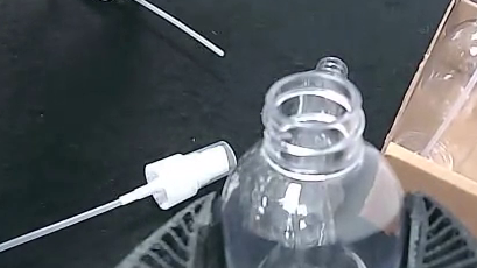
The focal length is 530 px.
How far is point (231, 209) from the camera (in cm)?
11.8
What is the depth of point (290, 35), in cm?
37.4
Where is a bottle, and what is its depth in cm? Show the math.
Pixel: (313, 198)
Edges: (225, 233), (401, 229)
Size in the image = √((401 - 225)² + (233 - 229)²) = 176 px
Actual size ≈ 3.9 cm
Distance from the camera = focal length · actual size / size in the image = 530 · 3.9 / 176 = 11.7 cm
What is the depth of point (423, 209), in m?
0.120
